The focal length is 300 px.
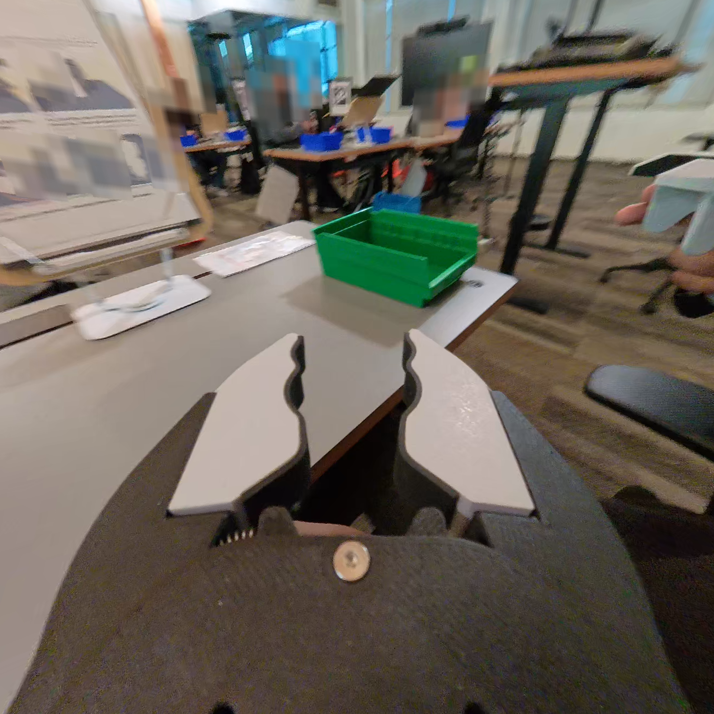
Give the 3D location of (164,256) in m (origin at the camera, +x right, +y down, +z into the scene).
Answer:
(-0.380, -0.198, 0.591)

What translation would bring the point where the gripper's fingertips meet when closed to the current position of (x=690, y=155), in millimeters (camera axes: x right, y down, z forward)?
(248, -139, 77)

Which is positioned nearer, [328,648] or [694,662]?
[328,648]

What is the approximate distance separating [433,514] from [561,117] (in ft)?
6.413

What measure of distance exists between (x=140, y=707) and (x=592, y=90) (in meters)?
1.896

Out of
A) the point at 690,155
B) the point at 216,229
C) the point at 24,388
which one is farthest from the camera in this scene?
the point at 216,229

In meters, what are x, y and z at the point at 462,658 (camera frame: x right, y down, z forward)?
(0.014, 0.040, 0.040)

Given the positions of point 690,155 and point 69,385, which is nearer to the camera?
point 690,155

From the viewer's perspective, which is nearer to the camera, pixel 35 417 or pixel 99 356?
pixel 35 417

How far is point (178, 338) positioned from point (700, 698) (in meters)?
0.662

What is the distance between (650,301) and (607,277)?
1.188 ft

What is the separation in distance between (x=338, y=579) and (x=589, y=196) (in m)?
5.135

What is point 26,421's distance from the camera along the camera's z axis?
1.301ft

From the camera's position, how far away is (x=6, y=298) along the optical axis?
7.335 feet

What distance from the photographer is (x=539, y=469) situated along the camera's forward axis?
0.224 ft

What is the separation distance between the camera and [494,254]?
2495 millimetres

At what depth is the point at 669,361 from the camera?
1426 millimetres

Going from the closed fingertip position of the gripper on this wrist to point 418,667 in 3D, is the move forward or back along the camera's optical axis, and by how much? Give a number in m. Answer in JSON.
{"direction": "back", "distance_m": 0.105}

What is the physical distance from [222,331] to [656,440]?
4.944ft

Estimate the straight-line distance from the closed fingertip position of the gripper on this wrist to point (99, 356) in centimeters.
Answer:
55.5

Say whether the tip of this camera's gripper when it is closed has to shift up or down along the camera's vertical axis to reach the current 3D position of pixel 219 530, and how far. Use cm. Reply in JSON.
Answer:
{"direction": "down", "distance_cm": 4.4}

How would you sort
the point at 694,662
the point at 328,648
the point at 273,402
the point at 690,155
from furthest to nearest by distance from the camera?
the point at 690,155
the point at 694,662
the point at 273,402
the point at 328,648

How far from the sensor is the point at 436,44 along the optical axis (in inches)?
193.59

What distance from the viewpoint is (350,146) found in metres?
2.579

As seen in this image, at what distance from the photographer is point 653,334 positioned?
1.586m

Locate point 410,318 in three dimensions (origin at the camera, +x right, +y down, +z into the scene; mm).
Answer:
(97, -69, 544)

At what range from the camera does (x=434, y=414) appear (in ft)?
0.273
